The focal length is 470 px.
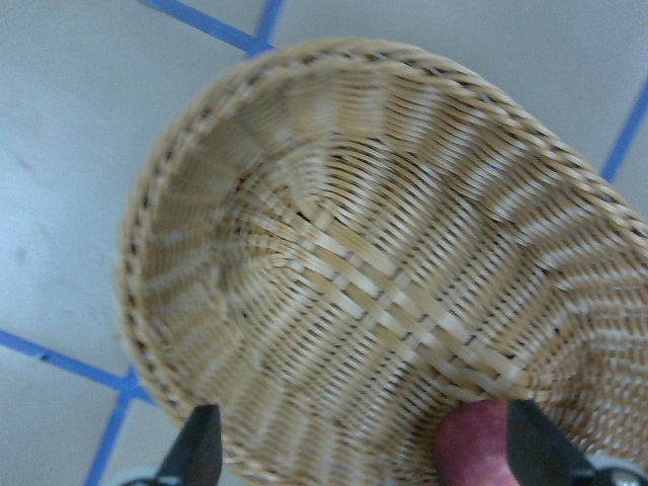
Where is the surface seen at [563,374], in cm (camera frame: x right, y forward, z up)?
(16.2, 32.2, -9.0)

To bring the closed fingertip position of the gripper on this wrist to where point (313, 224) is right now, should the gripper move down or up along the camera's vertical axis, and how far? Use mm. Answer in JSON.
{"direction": "up", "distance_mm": 69}

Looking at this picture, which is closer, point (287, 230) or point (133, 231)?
point (133, 231)

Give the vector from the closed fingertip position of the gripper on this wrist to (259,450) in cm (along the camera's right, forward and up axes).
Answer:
(-5.0, 11.1, -6.2)

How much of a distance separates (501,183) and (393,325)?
0.110m

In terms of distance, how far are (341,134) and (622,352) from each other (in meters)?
0.225

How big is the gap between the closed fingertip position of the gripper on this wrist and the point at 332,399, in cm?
16.1

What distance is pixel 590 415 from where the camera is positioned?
1.039 feet

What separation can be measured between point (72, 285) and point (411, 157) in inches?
9.17

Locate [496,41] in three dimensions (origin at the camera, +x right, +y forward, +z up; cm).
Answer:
(10.5, 29.0, 12.5)

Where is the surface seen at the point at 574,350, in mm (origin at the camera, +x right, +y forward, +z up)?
(169, 320, -74)

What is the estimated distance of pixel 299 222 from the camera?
295mm

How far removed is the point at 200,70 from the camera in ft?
0.945

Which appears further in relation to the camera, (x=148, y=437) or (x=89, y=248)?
(x=148, y=437)

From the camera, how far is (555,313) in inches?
12.36

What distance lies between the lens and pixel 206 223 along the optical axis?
285 millimetres

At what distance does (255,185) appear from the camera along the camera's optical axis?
29.2 cm

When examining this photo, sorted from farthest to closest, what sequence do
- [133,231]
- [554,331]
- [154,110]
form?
[554,331] > [154,110] > [133,231]

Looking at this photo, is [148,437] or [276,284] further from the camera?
[148,437]

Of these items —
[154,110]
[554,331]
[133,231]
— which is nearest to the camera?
[133,231]

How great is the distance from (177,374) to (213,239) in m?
0.084

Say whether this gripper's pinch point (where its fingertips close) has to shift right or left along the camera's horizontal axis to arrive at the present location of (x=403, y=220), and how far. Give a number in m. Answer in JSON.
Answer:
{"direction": "right", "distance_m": 0.037}

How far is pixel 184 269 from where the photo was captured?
0.276m

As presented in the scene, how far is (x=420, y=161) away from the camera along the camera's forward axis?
29.2 centimetres

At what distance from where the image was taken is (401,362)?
0.310 meters

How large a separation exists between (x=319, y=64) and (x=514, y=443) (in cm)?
17.7
